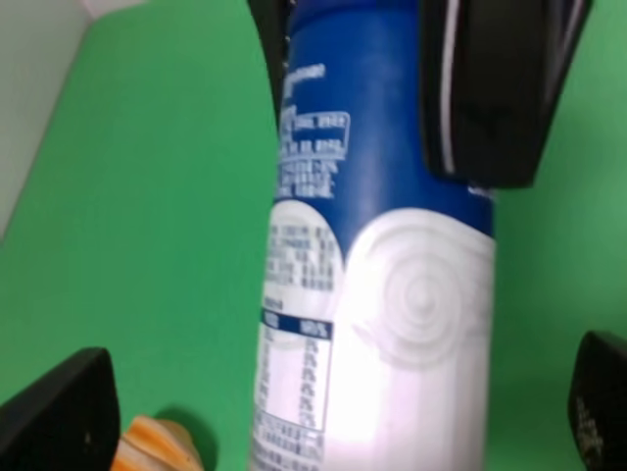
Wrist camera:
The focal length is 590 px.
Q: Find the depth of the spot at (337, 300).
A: That's 0.091 m.
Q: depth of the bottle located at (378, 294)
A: Its depth is about 0.090 m.
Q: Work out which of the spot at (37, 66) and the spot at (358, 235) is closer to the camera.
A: Looks like the spot at (358, 235).
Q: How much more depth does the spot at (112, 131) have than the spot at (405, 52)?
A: By about 0.247 m.
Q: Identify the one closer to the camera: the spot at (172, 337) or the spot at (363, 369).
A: Should be the spot at (363, 369).
